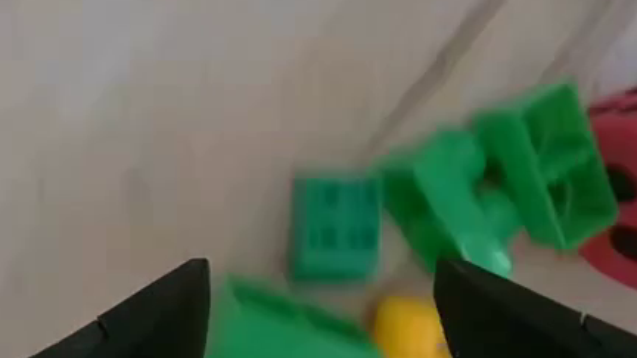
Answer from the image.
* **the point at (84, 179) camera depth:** 16.3 cm
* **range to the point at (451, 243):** 18.4 cm
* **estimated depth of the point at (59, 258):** 16.0 cm
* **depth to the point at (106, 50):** 16.5 cm
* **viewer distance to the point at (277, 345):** 15.8 cm
